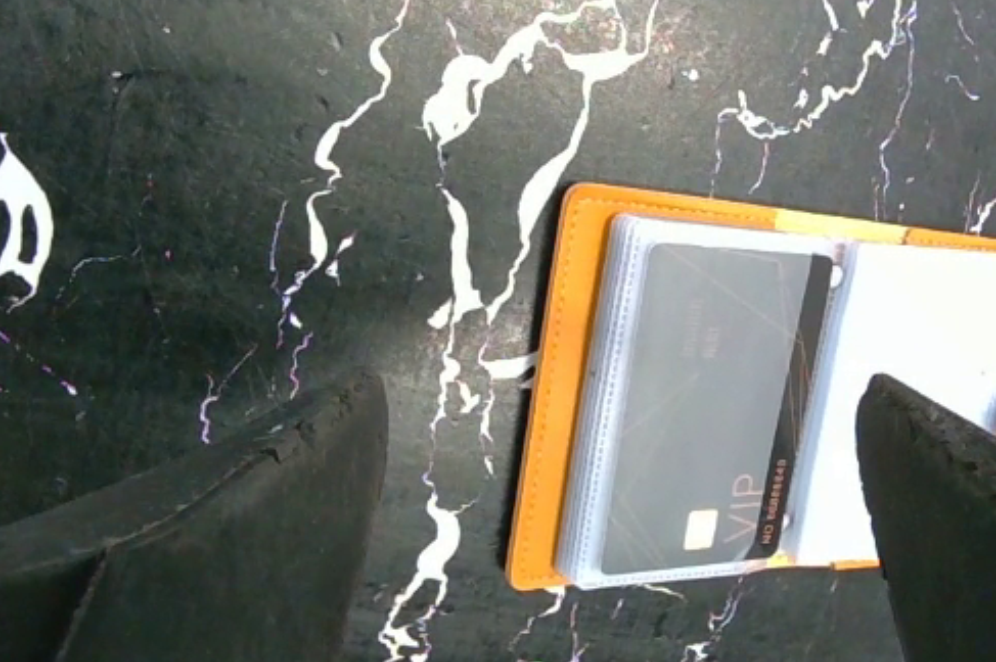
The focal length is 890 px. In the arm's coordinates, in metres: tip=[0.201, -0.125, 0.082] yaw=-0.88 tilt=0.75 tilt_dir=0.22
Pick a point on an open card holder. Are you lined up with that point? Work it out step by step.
Open card holder: pixel (555, 403)
Where the gripper would land if it went straight down: (508, 301)
Error right in the image ≈ 0.010 m
Error up in the image ≈ -0.025 m
Image right, in the arm's axes = (cos(yaw), sin(yaw)) = (cos(-0.88), sin(-0.88)) = (0.637, -0.771)
Image up, in the arm's axes = (-sin(yaw), cos(yaw)) = (0.771, 0.637)
Move = error right × image right + error up × image up = 0.010 × (0.637, -0.771) + (-0.025) × (0.771, 0.637) = (-0.013, -0.024) m
New position = tip + move = (0.201, -0.125) + (-0.013, -0.024) = (0.188, -0.149) m
Distance to move = √((-0.013)² + (-0.024)²) = 0.027 m
Lined up (within 0.02 m)? 0.027 ≥ 0.02, so no
